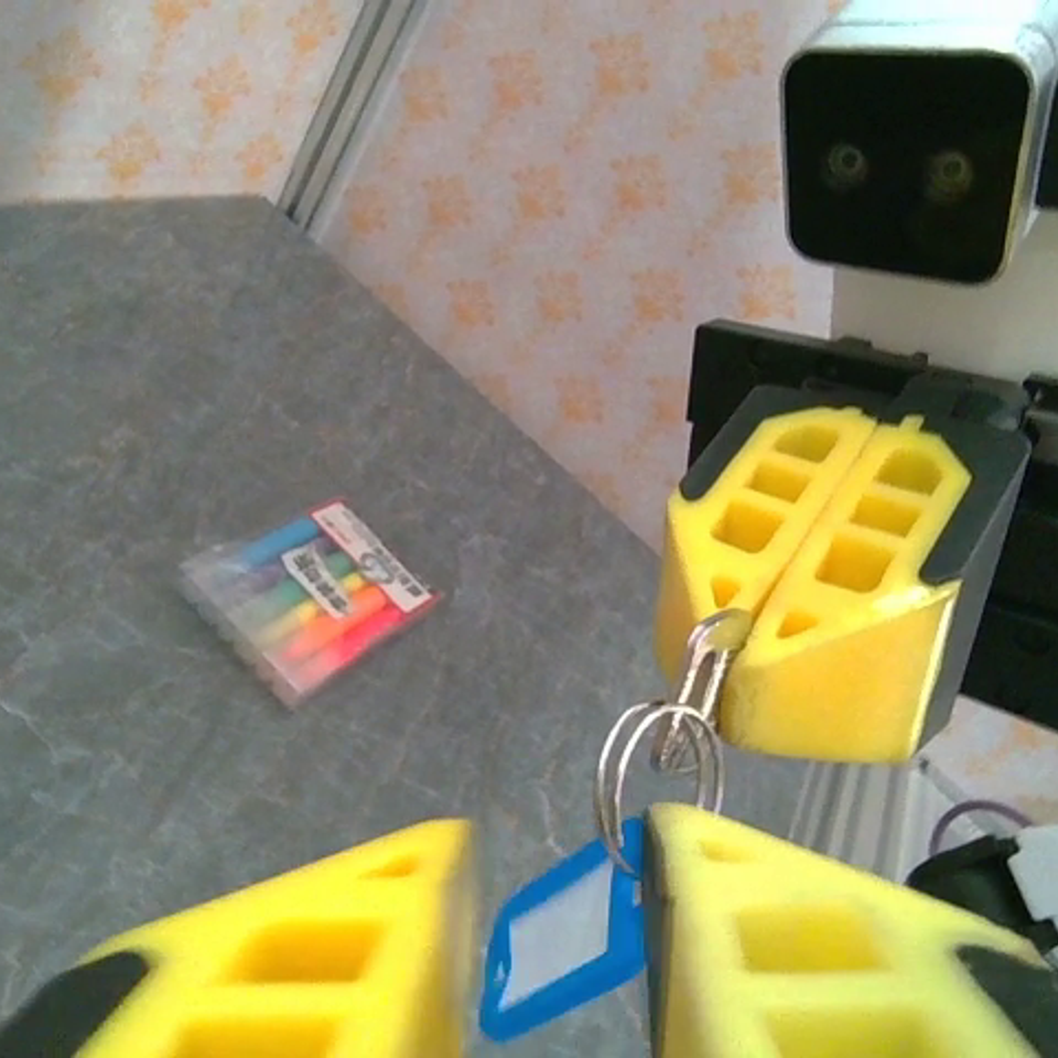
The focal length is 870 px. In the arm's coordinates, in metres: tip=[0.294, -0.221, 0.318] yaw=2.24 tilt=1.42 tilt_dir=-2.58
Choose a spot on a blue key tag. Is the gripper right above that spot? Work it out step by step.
Blue key tag: at (567, 937)
Where the gripper would land: below the image
Gap right in the image ≈ 0.016 m
Gap up in the image ≈ 0.005 m
Image right, in the arm's axes = (cos(yaw), sin(yaw)) = (cos(2.24), sin(2.24)) = (-0.620, 0.784)
Image up, in the arm's axes = (-sin(yaw), cos(yaw)) = (-0.784, -0.620)
Move = gap right × image right + gap up × image up = 0.016 × (-0.620, 0.784) + 0.005 × (-0.784, -0.620) = (-0.014, 0.009) m
Target = tip + move = (0.294, -0.221) + (-0.014, 0.009) = (0.280, -0.212) m
Length of the move = √((-0.014)² + 0.009²) = 0.017 m
Lined up (within 0.02 m)? 0.017 < 0.02, so yes
